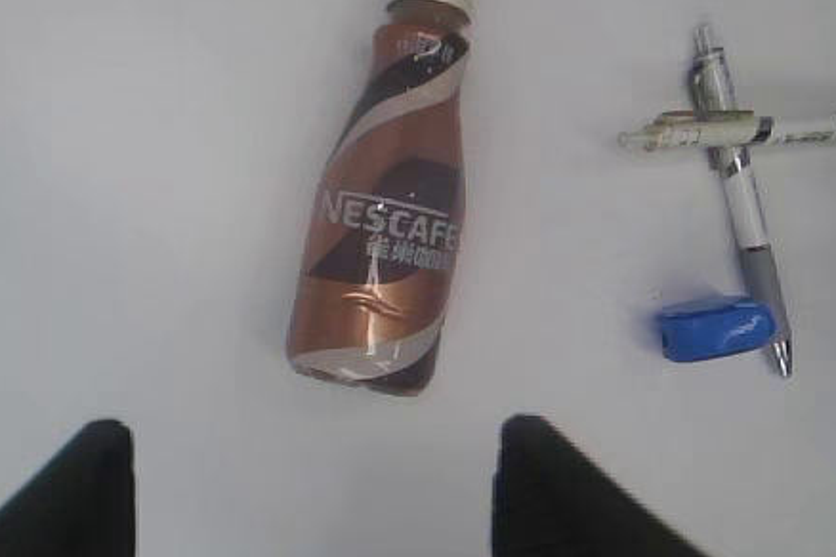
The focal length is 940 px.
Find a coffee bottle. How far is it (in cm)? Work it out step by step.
Location: (392, 193)
Edge pixels: (330, 159), (463, 185)
Span in pixels = √((463 - 330)² + (185 - 159)²) = 136 px
Real span ≈ 5.1 cm
Depth = focal length × real span / span in pixels = 940 × 5.1 / 136 = 35.2 cm
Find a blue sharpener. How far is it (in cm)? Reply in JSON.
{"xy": [712, 327], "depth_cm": 35.9}
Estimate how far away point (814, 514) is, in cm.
39.5
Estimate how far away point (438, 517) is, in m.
0.390
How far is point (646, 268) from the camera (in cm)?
39.5
